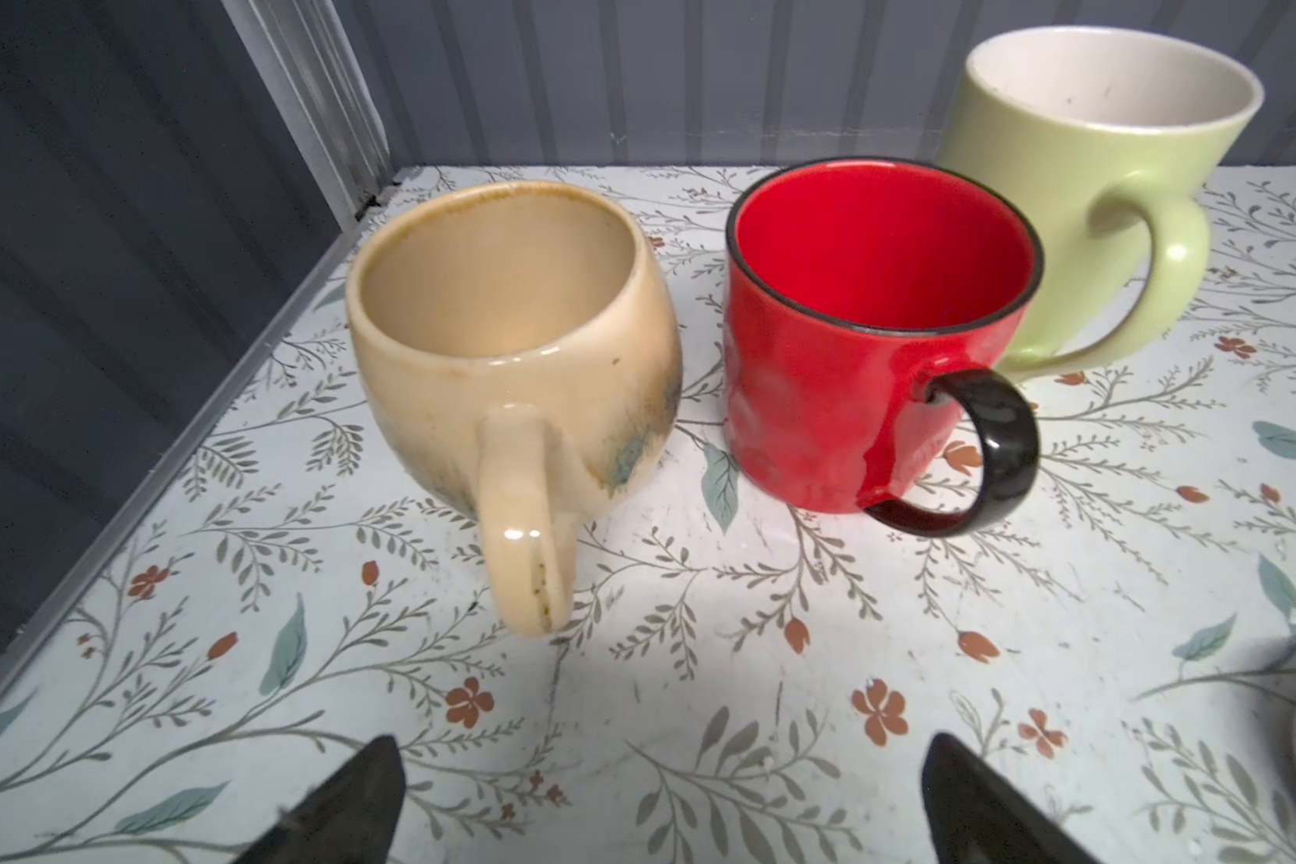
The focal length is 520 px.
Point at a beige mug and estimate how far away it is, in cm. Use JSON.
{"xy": [507, 299], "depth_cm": 19.9}
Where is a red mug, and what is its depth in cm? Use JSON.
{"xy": [886, 263], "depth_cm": 19.5}
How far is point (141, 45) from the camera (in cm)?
27.8
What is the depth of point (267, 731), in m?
0.164
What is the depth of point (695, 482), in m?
0.211
